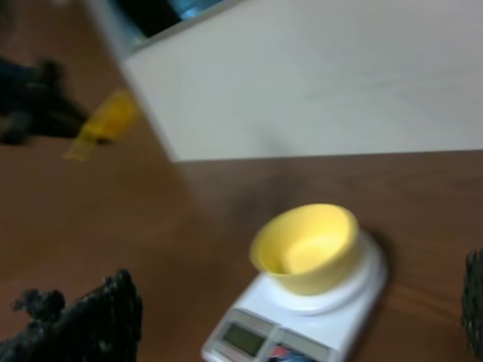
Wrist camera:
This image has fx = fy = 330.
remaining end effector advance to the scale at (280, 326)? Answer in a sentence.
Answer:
Only counting the approach direction, the scale at (280, 326) is forward of the fingertip plane by 0.188 m.
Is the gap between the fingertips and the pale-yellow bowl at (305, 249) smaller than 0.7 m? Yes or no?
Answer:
yes
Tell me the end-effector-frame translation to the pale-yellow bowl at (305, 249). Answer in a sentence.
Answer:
The hand-frame displacement from the fingertips to the pale-yellow bowl at (305, 249) is 0.016 m to the right, 0.183 m down and 0.269 m forward.
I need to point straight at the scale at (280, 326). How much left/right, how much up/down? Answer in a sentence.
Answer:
Getting the TCP in line with the scale at (280, 326) takes 0.014 m to the left and 0.226 m down.
